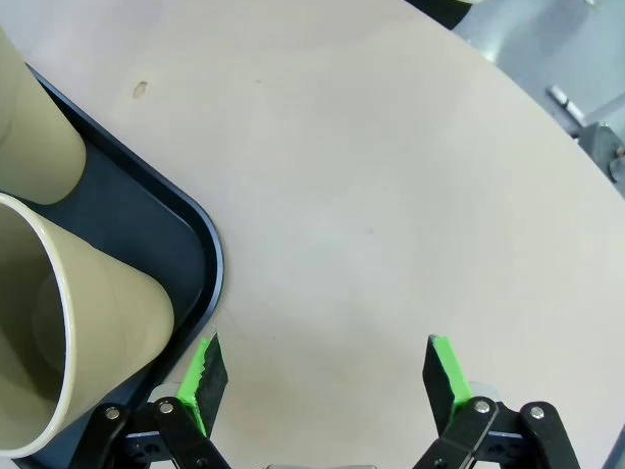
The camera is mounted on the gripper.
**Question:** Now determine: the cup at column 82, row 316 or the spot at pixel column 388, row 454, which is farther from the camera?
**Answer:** The spot at pixel column 388, row 454 sits farther back.

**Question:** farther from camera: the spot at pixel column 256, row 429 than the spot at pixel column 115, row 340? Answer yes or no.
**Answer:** Yes

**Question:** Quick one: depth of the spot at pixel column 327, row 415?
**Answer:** 236 millimeters, roughly.

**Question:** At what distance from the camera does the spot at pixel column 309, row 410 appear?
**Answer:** About 235 millimeters.

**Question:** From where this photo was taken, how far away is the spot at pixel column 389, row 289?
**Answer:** Roughly 258 millimeters from the viewpoint.

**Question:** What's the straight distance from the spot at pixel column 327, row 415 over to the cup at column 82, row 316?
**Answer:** Best guess: 194 millimeters.

